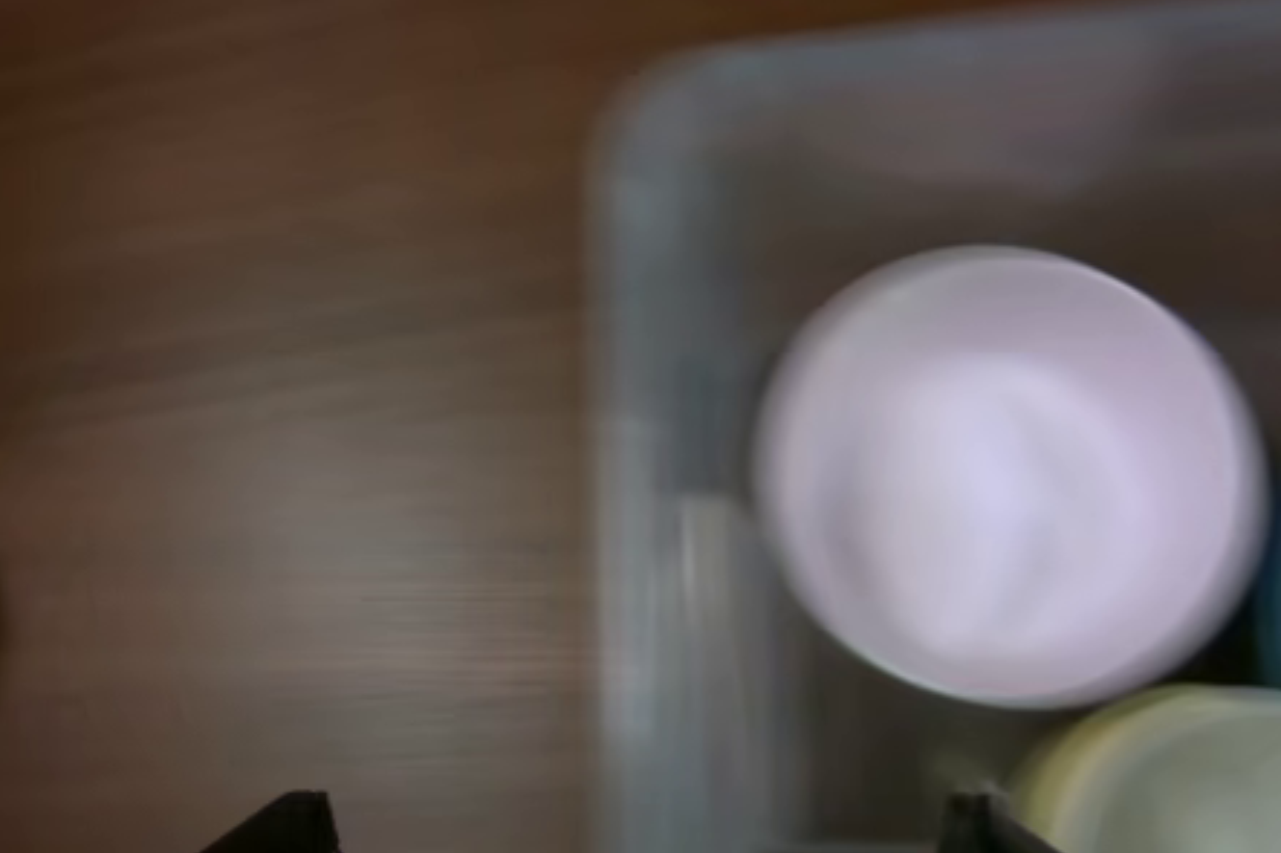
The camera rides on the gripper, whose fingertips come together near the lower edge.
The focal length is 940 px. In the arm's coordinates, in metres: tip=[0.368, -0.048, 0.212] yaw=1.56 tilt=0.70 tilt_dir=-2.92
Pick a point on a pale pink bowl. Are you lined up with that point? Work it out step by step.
Pale pink bowl: at (1007, 458)
Where the gripper would land if lowered vertically: (765, 756)
Error right in the image ≈ 0.076 m
Error up in the image ≈ 0.089 m
Image right, in the arm's axes = (cos(yaw), sin(yaw)) = (cos(1.56), sin(1.56)) = (0.011, 1.000)
Image up, in the arm's axes = (-sin(yaw), cos(yaw)) = (-1.000, 0.011)
Move = error right × image right + error up × image up = 0.076 × (0.011, 1.000) + 0.089 × (-1.000, 0.011) = (-0.088, 0.077) m
Target = tip + move = (0.368, -0.048) + (-0.088, 0.077) = (0.280, 0.029) m
Distance to move = √((-0.088)² + 0.077²) = 0.117 m
Lined up (within 0.02 m)? 0.117 ≥ 0.02, so no
